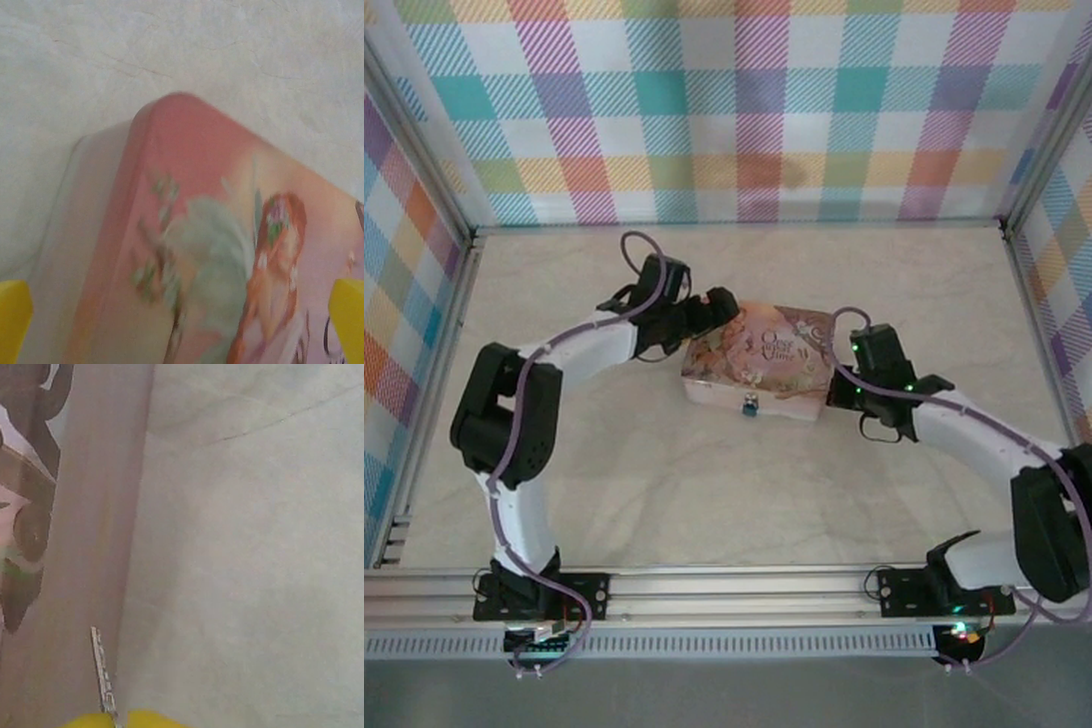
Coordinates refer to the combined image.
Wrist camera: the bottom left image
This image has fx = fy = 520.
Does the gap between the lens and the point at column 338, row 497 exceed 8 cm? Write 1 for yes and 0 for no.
1
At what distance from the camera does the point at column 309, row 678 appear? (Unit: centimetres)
The point at column 309, row 678 sits about 16.2 cm away.
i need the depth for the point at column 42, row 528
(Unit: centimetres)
Looks like 10.6 cm.
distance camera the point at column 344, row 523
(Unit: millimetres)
The point at column 344, row 523 sits about 166 mm away.
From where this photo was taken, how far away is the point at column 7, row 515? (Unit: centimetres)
Approximately 9.6 cm.
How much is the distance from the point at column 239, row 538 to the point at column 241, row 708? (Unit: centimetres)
Close to 5.4 cm.
